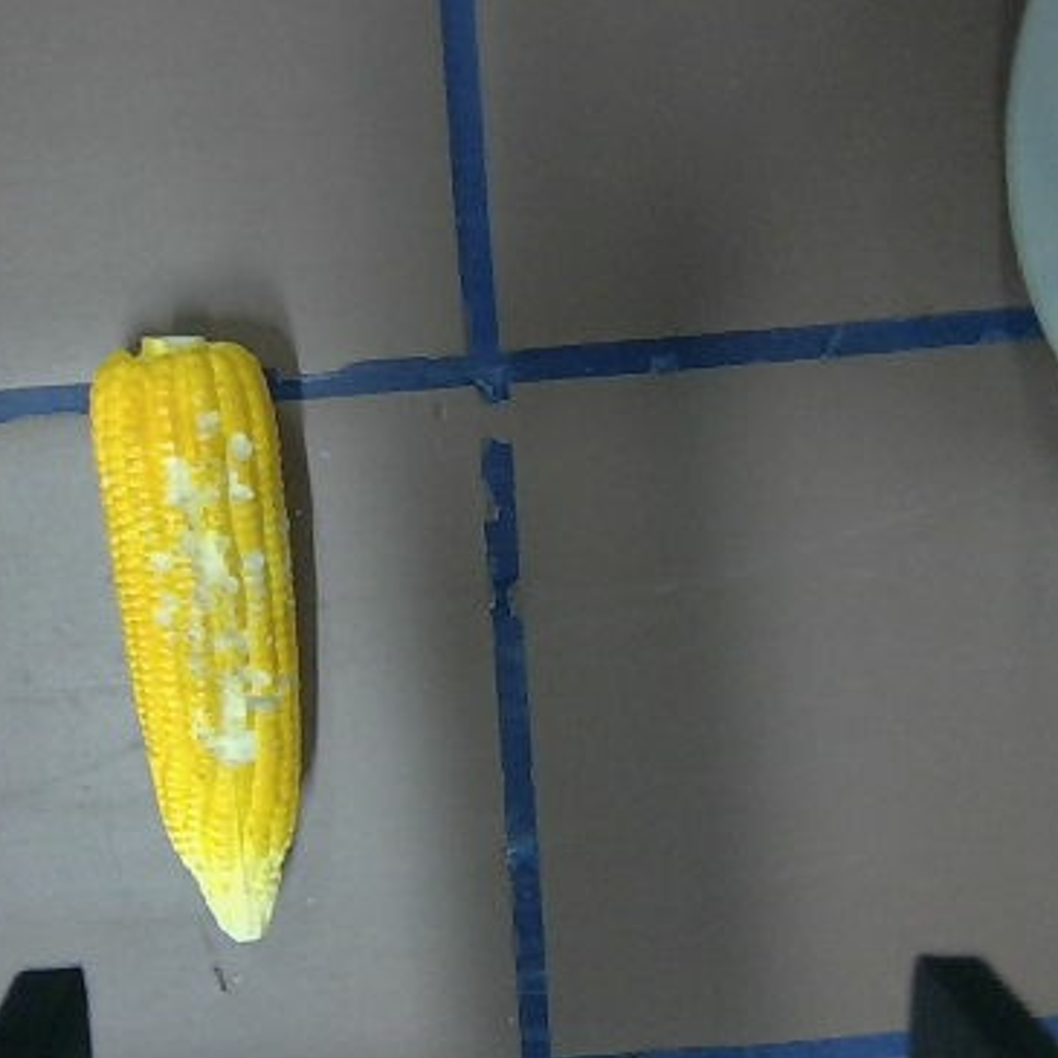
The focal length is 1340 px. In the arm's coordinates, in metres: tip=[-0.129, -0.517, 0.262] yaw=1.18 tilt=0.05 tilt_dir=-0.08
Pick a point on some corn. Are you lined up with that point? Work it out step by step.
Corn: pixel (186, 450)
Where the gripper would land: (417, 563)
Offset right in the picture ≈ -0.063 m
Offset up in the picture ≈ 0.042 m
Picture right, in the arm's axes = (cos(yaw), sin(yaw)) = (cos(1.18), sin(1.18)) = (0.381, 0.925)
Picture up, in the arm's axes = (-sin(yaw), cos(yaw)) = (-0.925, 0.381)
Move = offset right * picture right + offset up * picture up = -0.063 * (0.381, 0.925) + 0.042 * (-0.925, 0.381) = (-0.063, -0.042) m
Target = tip + move = (-0.129, -0.517) + (-0.063, -0.042) = (-0.192, -0.559) m
Distance to move = sqrt((-0.063)^2 + (-0.042)^2) = 0.076 m
Lined up (within 0.02 m)? 0.076 >= 0.02, so no
